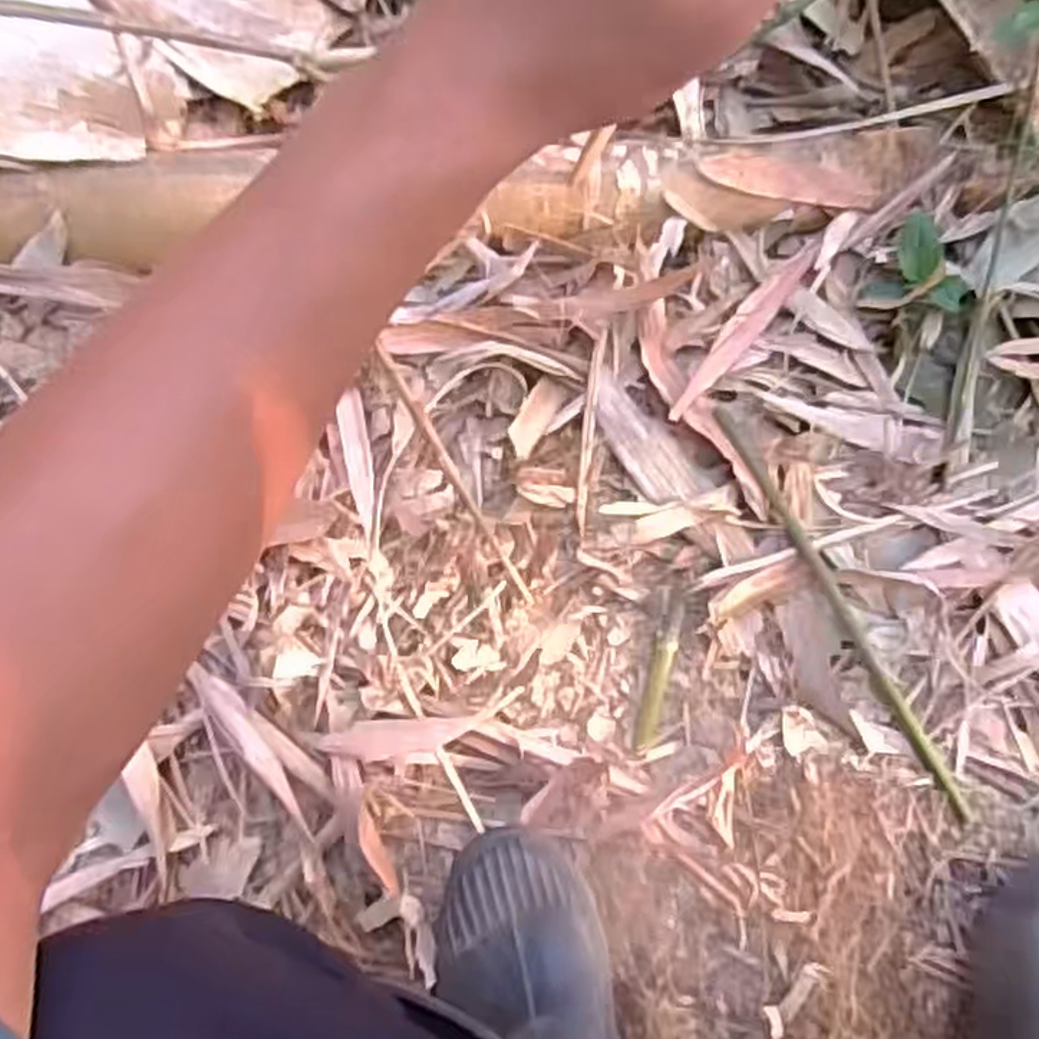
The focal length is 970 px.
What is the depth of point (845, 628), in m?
0.640
